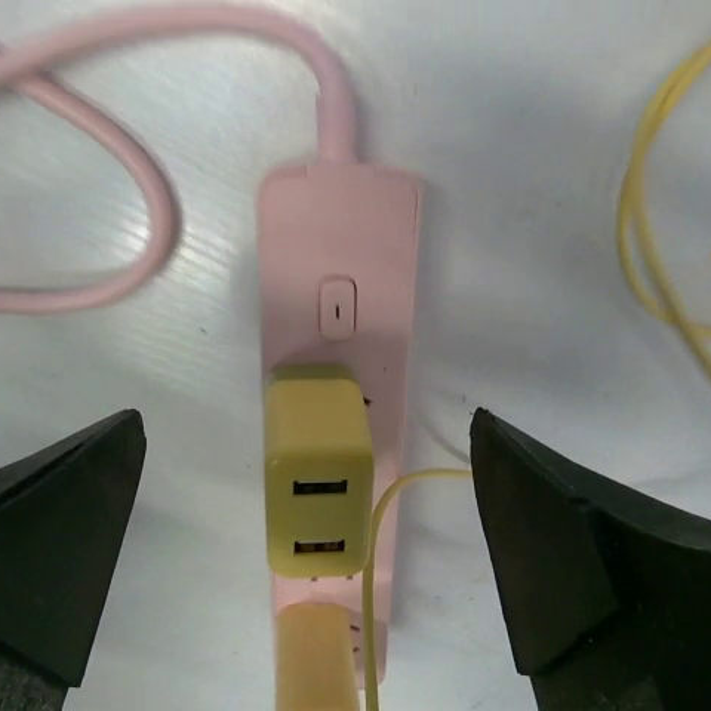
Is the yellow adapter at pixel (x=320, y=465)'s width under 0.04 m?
Yes
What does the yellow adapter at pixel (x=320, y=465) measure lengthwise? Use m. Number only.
0.055
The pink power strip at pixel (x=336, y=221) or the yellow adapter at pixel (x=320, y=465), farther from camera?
pink power strip
